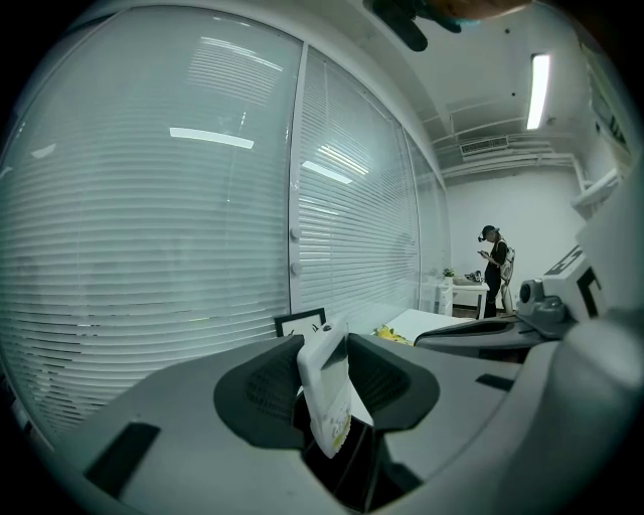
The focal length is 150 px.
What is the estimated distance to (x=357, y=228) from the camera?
0.61 metres

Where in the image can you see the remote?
[329, 393]

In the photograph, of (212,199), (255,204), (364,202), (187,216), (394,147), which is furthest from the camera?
(394,147)

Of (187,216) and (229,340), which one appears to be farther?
(229,340)

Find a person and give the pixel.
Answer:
(494, 265)

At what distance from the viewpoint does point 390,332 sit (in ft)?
1.58

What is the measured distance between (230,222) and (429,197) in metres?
1.87

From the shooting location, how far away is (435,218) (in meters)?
1.54

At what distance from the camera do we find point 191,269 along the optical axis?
274mm

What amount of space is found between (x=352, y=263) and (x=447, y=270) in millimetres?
1726

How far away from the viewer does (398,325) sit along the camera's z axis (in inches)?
27.90

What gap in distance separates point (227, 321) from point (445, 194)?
3.51m

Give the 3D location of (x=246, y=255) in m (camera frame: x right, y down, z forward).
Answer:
(-0.190, -0.007, 0.353)

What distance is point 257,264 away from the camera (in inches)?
14.57

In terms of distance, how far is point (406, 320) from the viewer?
2.492 feet

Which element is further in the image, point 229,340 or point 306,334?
point 306,334

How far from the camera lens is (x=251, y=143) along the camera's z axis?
344 millimetres

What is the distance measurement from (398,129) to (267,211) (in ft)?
4.95

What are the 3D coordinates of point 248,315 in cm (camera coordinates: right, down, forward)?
(-18.9, 14.4, 34.9)
